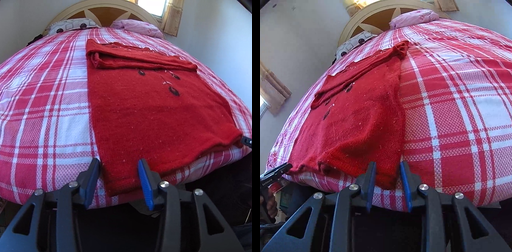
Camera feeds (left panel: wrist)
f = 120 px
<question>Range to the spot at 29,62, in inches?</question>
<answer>11.0 in</answer>
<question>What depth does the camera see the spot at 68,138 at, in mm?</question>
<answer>130 mm</answer>
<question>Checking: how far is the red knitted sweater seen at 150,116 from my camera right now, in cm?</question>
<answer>16.7 cm</answer>
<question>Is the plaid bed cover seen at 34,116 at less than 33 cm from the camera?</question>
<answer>yes</answer>
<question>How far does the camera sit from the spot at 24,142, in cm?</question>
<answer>11.1 cm</answer>
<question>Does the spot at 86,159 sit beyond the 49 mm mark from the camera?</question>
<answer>yes</answer>
